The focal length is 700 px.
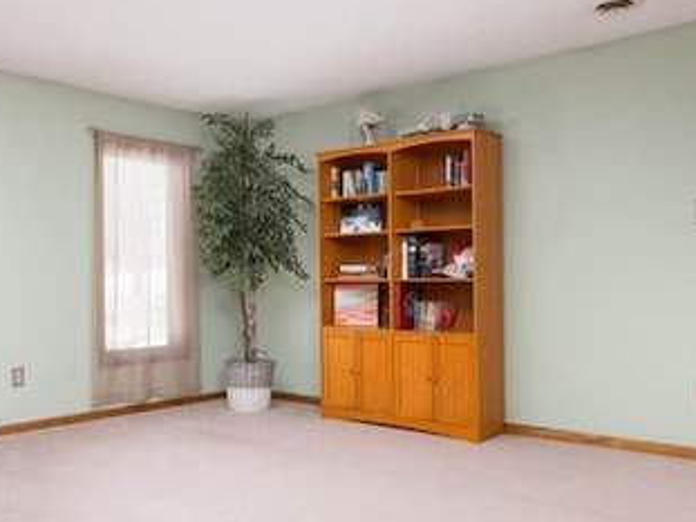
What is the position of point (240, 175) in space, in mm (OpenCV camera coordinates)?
(-842, -653, 5416)

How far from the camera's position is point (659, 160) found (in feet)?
13.8

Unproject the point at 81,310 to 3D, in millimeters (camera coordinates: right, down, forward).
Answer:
(-1902, 353, 4856)

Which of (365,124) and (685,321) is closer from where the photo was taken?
(685,321)

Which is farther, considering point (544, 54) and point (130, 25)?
point (544, 54)

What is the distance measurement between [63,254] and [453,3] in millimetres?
3011

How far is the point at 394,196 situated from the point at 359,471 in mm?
1972

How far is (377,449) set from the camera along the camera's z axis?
4117 mm

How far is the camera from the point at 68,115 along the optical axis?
15.9 feet

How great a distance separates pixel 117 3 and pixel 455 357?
2800 millimetres

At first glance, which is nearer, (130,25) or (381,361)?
(130,25)

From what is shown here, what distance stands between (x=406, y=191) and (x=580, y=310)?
1.35m

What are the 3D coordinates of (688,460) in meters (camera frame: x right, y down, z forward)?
(1.83, 1.09, 3.95)

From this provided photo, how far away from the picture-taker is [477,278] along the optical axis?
4.43m

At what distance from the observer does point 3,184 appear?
4.45 meters

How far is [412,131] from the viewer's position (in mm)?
4819

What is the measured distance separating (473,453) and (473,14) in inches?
94.4

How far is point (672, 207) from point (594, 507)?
1881 millimetres

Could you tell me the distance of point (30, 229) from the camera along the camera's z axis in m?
4.58

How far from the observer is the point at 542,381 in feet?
14.9

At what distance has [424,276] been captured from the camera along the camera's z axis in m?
4.78
